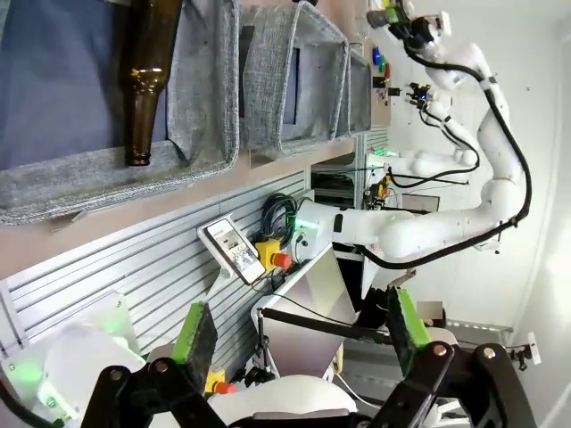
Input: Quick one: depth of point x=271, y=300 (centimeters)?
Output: 89.0
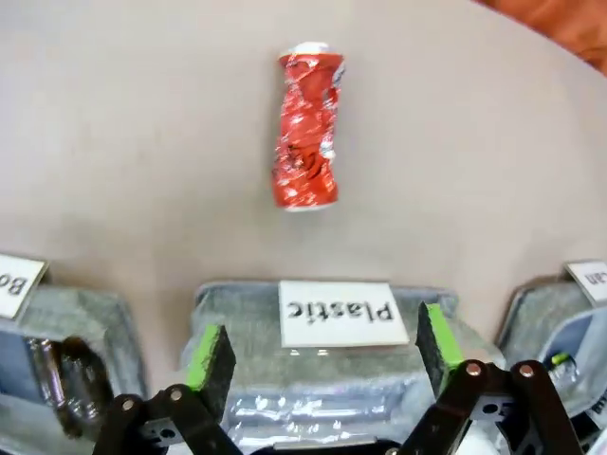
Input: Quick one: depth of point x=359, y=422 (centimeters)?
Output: 39.1
